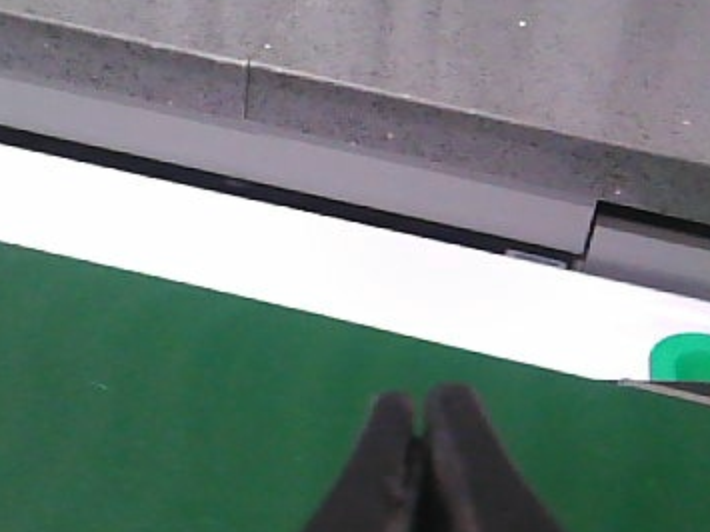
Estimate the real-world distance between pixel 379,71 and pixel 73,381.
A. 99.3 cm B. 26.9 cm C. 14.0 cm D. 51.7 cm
B. 26.9 cm
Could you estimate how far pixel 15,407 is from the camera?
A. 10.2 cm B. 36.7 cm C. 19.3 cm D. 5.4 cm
B. 36.7 cm
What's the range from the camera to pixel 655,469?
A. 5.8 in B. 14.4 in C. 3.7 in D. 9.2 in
B. 14.4 in
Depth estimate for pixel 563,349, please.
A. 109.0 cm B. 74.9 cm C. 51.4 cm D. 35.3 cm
C. 51.4 cm
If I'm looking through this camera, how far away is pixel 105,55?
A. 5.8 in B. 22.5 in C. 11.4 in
B. 22.5 in
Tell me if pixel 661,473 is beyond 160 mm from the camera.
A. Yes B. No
A. Yes
